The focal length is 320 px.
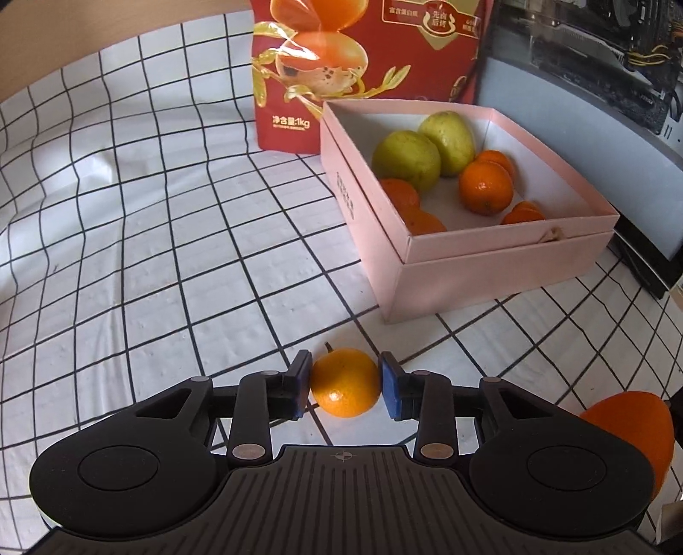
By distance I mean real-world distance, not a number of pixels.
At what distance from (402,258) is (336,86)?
20.4cm

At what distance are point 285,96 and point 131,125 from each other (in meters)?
0.158

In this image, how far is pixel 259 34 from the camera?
0.228 metres

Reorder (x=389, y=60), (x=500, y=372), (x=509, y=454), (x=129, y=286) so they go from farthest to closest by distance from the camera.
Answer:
1. (x=389, y=60)
2. (x=129, y=286)
3. (x=500, y=372)
4. (x=509, y=454)

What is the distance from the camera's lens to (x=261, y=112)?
29.0 centimetres

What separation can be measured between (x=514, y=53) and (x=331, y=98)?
29.0cm

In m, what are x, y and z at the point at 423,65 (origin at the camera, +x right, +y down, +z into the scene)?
(0.080, -0.213, 0.253)

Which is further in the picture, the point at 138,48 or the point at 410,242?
the point at 138,48

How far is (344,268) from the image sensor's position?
217 mm

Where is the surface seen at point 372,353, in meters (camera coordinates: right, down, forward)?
(0.017, 0.040, 0.177)

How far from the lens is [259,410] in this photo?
75 mm

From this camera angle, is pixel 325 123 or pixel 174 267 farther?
pixel 325 123

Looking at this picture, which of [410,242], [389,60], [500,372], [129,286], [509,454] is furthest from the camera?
[389,60]

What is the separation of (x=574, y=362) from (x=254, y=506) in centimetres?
21.5

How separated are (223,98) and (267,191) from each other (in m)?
0.144

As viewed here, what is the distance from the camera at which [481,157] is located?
0.852ft

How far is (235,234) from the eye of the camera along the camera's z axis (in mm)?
236

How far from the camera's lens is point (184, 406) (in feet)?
0.236

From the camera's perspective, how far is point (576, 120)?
0.765 ft

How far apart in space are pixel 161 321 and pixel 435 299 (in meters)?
0.172

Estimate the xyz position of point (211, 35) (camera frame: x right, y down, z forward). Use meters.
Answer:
(-0.138, -0.261, 0.240)

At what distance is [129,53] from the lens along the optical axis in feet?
0.683

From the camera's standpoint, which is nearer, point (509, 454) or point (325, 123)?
point (509, 454)
